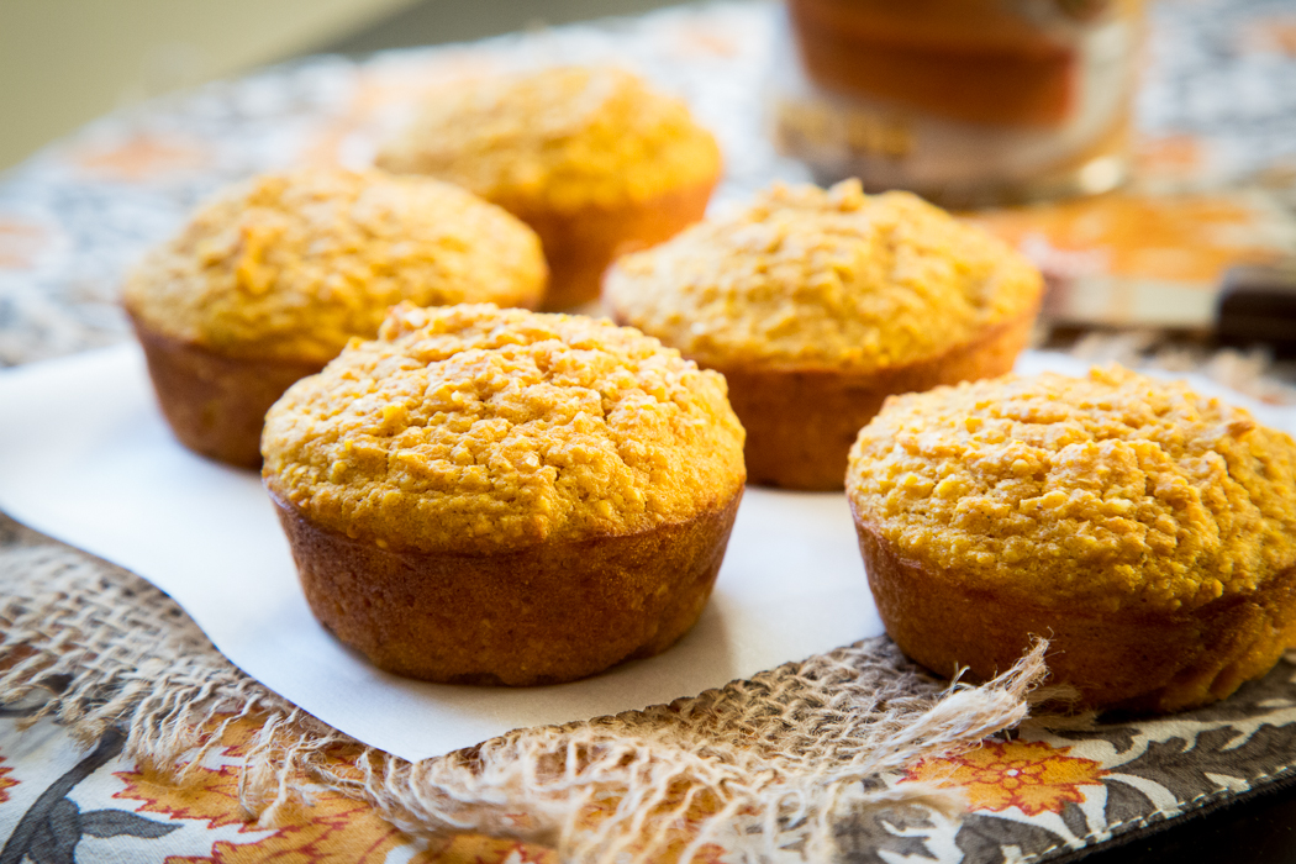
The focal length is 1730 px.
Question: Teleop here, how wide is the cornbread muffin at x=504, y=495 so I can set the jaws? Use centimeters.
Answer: 7 cm

